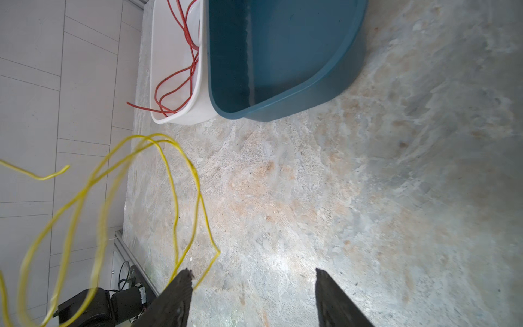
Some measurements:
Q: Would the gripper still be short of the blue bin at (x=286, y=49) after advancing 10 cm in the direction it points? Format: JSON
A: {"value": true}
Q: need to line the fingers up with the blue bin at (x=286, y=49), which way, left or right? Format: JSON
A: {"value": "right"}
